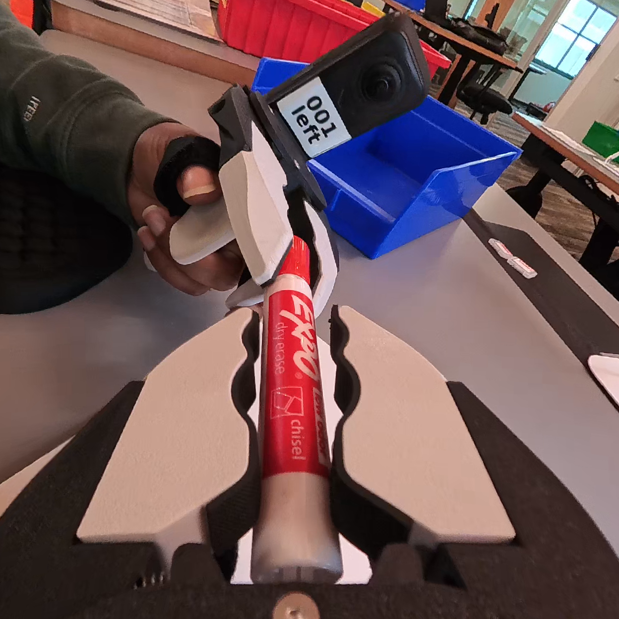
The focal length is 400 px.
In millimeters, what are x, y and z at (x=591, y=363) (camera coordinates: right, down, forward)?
(280, 57, 407)

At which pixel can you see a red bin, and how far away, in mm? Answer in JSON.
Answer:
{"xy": [299, 12], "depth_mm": 689}

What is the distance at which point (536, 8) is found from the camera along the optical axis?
525.9 centimetres

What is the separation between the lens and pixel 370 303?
0.352 metres

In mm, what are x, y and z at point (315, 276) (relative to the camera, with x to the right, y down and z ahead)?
(1, -12, 163)

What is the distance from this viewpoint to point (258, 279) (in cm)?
13.7

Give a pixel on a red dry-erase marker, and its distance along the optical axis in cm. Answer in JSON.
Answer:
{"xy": [294, 403], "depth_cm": 10.0}

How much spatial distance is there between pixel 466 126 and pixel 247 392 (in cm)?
58.3

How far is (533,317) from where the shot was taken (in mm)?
446

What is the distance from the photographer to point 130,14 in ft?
2.118

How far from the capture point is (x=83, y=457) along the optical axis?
7.2 cm

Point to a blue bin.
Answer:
(413, 182)

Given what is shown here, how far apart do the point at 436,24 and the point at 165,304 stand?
3345mm

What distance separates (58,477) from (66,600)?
2.3 centimetres

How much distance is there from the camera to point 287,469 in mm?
87

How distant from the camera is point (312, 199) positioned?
0.228 m
